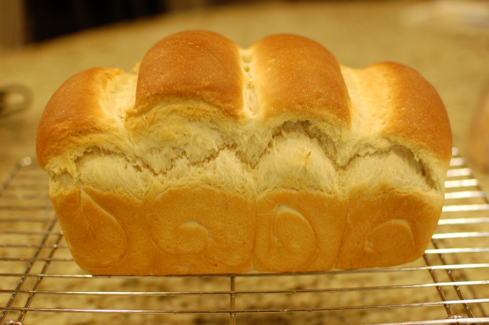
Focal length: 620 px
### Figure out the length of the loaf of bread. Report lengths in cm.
22.5 cm

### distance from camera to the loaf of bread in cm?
33.9 cm

